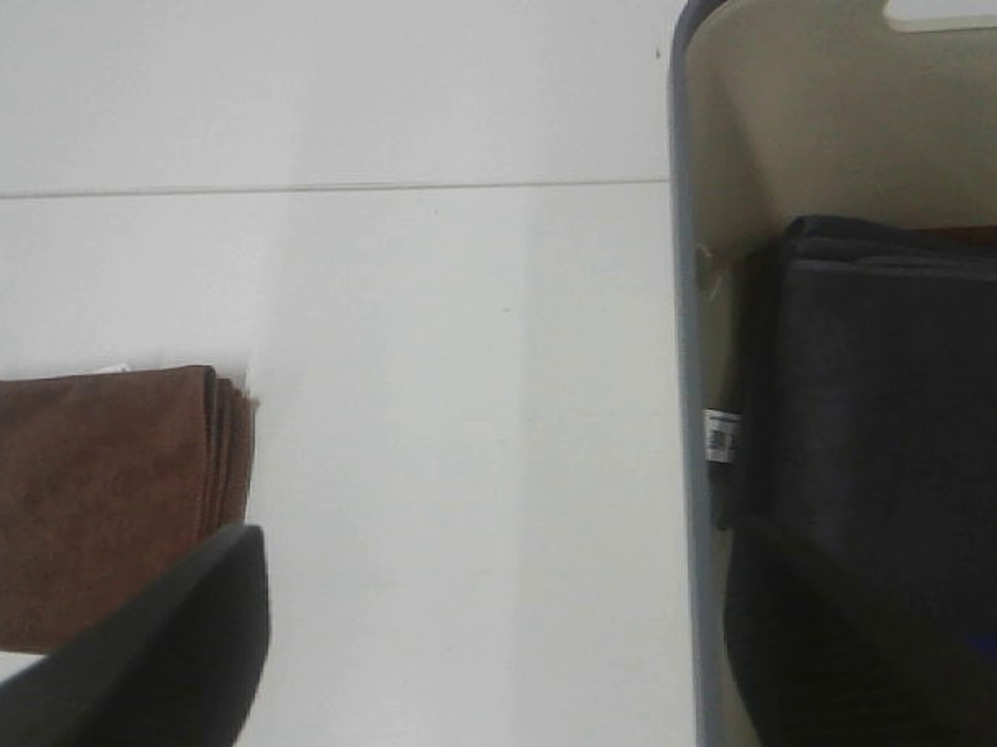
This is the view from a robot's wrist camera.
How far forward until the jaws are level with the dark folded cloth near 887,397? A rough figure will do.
25 centimeters
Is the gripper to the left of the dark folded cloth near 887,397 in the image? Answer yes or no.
yes
